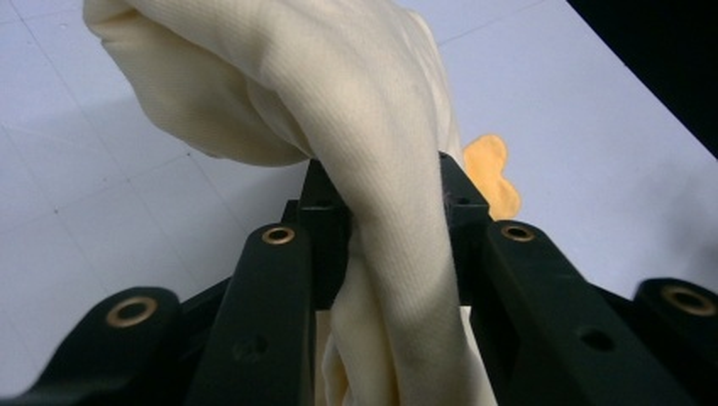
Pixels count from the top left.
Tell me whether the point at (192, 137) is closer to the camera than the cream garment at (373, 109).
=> no
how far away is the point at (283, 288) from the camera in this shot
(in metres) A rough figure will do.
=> Seen from the camera, the point at (283, 288) lies at a depth of 0.06 metres.
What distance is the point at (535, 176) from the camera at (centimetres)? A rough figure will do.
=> The distance between the lens and the point at (535, 176) is 26 centimetres.
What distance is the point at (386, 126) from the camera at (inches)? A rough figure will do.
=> From the lens, the point at (386, 126) is about 3 inches away.
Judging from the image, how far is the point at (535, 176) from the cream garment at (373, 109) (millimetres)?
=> The distance from the point at (535, 176) to the cream garment at (373, 109) is 226 millimetres.
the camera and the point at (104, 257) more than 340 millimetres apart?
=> no
